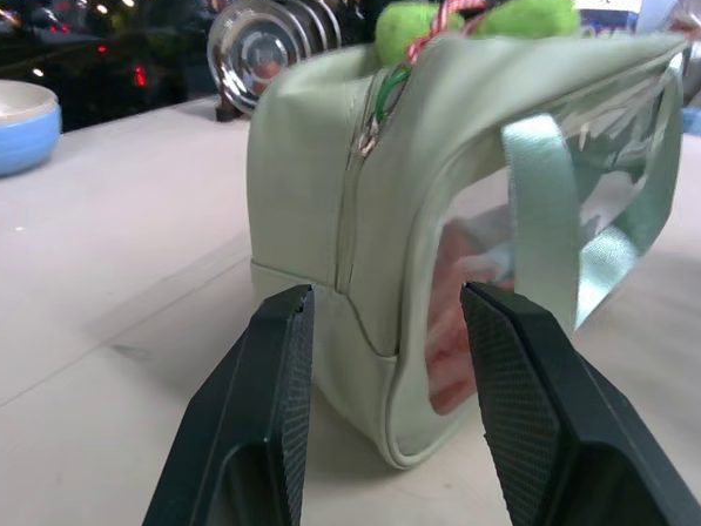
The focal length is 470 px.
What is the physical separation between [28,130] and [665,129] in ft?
1.71

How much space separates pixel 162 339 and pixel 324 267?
146 millimetres

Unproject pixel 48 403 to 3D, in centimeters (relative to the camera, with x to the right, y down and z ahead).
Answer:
(-15.3, 7.1, 23.0)

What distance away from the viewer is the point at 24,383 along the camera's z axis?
240 mm

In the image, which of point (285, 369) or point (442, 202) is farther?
point (442, 202)

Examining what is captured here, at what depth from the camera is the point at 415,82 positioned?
145mm

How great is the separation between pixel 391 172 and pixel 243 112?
0.56m

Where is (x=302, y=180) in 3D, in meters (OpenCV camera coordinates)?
(-0.017, -0.030, 0.167)

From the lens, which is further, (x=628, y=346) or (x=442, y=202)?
(x=628, y=346)

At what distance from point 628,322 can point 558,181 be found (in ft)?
0.55

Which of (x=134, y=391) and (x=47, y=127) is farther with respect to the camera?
(x=47, y=127)

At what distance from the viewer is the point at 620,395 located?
0.211 feet

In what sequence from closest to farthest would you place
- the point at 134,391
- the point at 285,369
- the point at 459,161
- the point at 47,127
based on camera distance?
the point at 285,369, the point at 459,161, the point at 134,391, the point at 47,127

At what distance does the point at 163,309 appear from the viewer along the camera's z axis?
0.29 metres

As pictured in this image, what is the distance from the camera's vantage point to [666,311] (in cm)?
28.3

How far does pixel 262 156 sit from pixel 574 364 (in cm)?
13.8

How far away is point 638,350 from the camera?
255 mm

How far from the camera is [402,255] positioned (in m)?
0.14

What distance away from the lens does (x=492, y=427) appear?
85mm

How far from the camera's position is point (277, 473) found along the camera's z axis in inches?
2.42

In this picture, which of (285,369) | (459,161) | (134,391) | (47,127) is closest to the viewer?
(285,369)

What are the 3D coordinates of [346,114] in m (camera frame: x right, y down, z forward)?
(-0.001, -0.050, 0.155)

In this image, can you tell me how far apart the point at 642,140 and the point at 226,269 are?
10.16 inches
